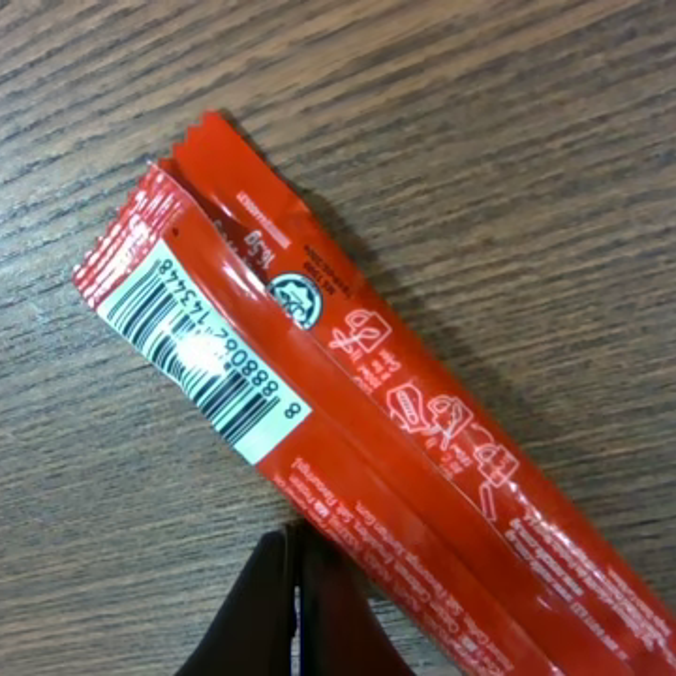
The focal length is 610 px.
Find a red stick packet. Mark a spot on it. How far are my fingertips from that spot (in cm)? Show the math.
Where the fingertips would meet: pixel (296, 560), depth ≈ 9.5 cm
Red stick packet: pixel (314, 382), depth ≈ 8.3 cm
Forward = object depth - fingertip depth = 8.3 - 9.5 = -1.2 cm
Right of the fingertips ≈ 0.2 cm
Down from the fingertips ≈ -2.9 cm
Total distance = sqrt(forward^2 + right^2 + down^2) = sqrt((-1.2)^2 + 0.2^2 + (-2.9)^2) = 3.1 cm
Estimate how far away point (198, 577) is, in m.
0.103
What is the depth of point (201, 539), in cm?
10.1
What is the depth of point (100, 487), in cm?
10.4
